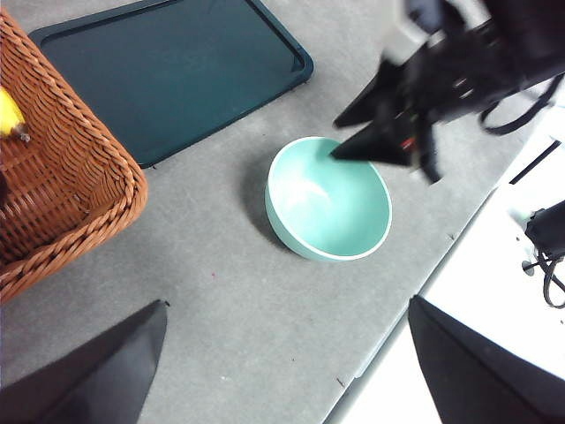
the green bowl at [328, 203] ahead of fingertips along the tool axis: 29.2 centimetres
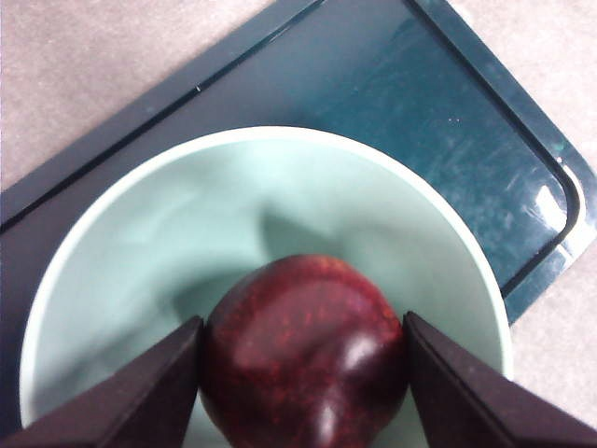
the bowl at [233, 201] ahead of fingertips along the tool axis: 2.9 centimetres
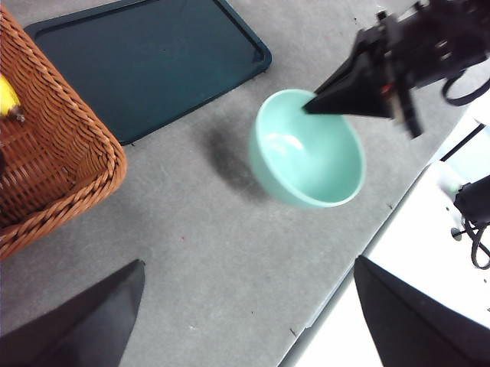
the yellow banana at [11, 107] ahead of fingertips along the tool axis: 18.4 centimetres
